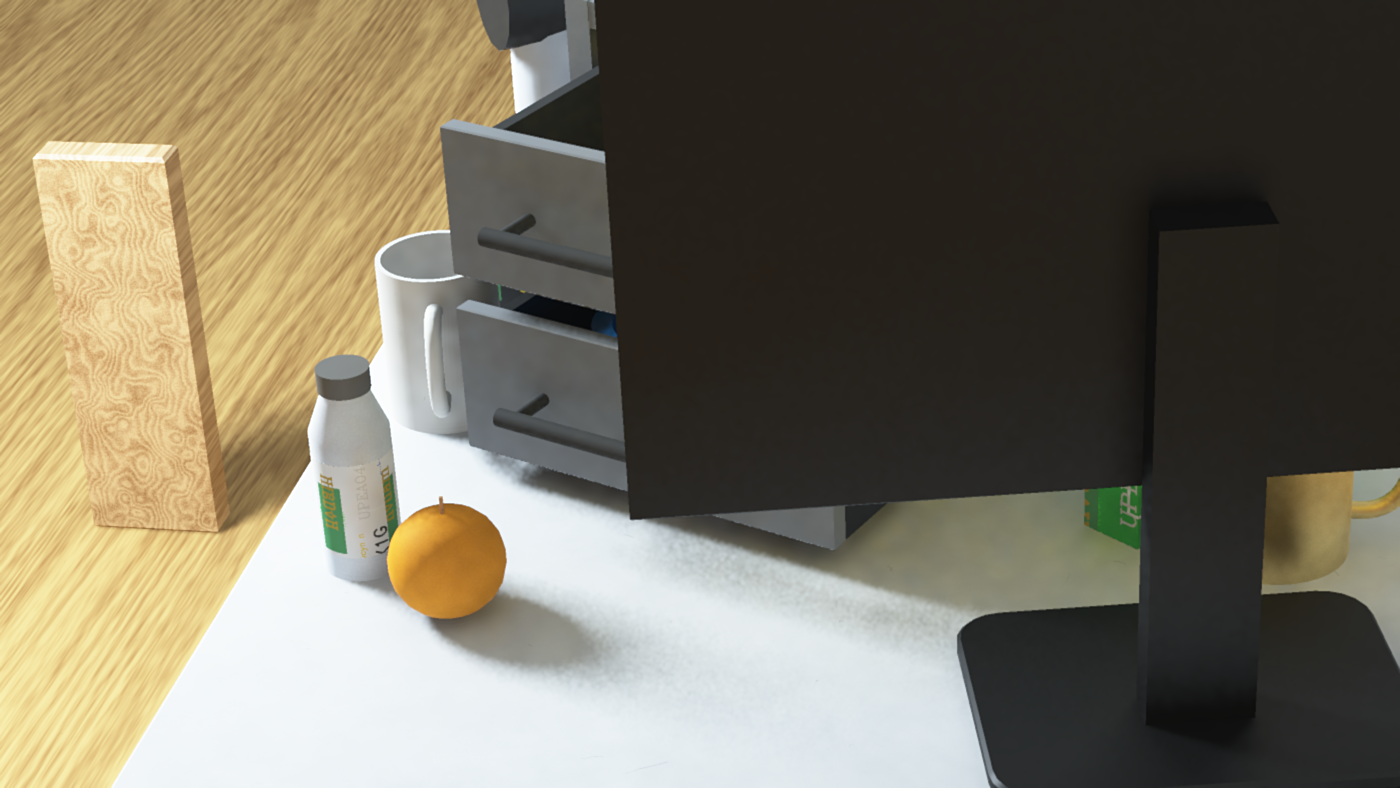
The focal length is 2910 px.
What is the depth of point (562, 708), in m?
1.505
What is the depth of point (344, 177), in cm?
404.8
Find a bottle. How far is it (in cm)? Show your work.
Position in the image: (353, 470)
Edge pixels: (341, 355), (366, 580)
Apparent span = sqrt((366 - 341)^2 + (580 - 355)^2) = 226 px
Physical span: about 12.9 cm
Distance = focal length * physical span / apparent span = 2910 * 12.9 / 226 = 166.1 cm
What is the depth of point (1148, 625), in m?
1.421
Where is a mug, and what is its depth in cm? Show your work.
Position in the image: (425, 330)
Edge pixels: (431, 231), (454, 432)
Apparent span = sqrt((454 - 431)^2 + (432 - 231)^2) = 202 px
Physical span: about 12.6 cm
Distance = focal length * physical span / apparent span = 2910 * 12.6 / 202 = 181.5 cm
